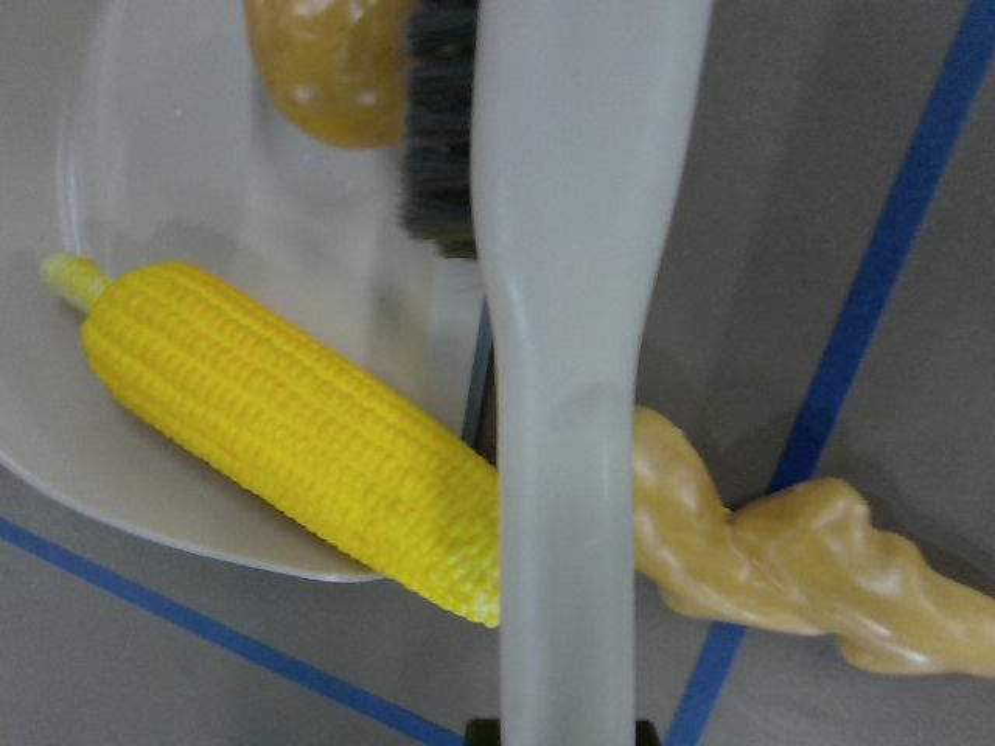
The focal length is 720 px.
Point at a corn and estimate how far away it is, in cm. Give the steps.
Position in the image: (265, 403)
Endpoints: (243, 485), (332, 349)
Size in the image = sqrt((332 - 243)**2 + (485 - 349)**2) = 163 px
Physical size ~ 4.8 cm
Distance from the camera = focal length * physical size / size in the image = 720 * 4.8 / 163 = 21.2 cm
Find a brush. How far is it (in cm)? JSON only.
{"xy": [579, 109], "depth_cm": 10.1}
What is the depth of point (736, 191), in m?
0.202
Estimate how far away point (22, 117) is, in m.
0.242
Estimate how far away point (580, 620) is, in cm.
10.7
